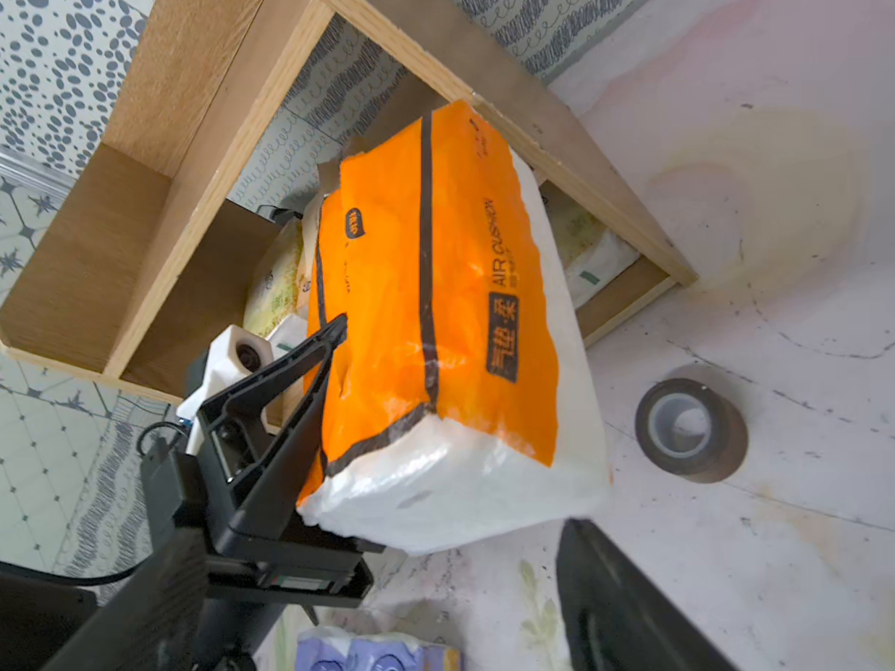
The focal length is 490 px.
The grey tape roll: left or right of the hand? right
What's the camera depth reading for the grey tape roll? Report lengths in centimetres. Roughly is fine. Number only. 31
